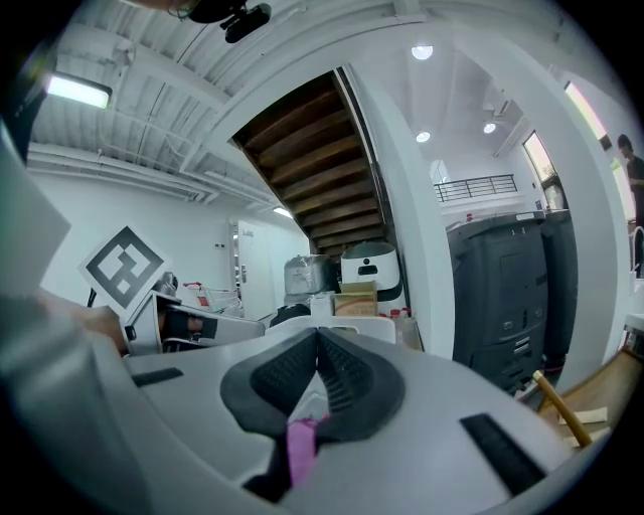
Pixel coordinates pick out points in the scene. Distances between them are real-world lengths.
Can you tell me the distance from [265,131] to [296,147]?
1.241 ft

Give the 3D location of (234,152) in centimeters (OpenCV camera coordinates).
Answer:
(-100.2, -119.1, 144.2)

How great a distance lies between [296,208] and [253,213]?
61.17 inches

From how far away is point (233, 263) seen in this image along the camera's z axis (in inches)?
100.66

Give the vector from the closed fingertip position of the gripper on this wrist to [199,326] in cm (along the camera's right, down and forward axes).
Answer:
(-11.0, 1.7, 1.0)

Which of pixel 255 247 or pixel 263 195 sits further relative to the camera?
pixel 255 247

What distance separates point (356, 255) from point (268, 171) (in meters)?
1.542

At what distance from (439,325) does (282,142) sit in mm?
2008

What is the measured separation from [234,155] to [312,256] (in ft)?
5.078

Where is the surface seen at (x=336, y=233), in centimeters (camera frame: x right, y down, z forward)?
(26.8, -34.5, 255.1)

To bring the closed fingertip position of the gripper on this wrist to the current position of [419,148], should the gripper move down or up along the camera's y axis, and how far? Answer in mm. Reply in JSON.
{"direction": "up", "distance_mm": 503}

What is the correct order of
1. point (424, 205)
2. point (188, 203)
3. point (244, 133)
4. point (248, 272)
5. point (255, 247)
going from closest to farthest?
point (424, 205) → point (244, 133) → point (188, 203) → point (248, 272) → point (255, 247)

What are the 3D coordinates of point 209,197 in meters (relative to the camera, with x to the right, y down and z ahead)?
(-1.790, -0.913, 2.052)

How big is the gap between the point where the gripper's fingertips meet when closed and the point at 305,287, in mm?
1540

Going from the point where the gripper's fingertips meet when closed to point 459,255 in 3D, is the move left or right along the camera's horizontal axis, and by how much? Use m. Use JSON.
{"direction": "right", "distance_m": 0.670}

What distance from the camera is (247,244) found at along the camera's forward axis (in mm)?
2810

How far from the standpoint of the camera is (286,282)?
1.743 metres

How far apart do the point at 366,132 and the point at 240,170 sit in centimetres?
187.6

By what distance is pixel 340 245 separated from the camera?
2.593 meters

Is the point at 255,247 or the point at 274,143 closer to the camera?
the point at 274,143

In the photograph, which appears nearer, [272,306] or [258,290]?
[258,290]

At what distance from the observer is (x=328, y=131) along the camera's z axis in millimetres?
1278

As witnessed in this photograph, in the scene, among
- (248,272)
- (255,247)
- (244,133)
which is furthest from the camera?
(255,247)

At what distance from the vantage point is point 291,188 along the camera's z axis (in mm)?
1931

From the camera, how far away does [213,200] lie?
2347 mm

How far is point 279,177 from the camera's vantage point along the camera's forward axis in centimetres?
174.9

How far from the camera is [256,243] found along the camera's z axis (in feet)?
10.046
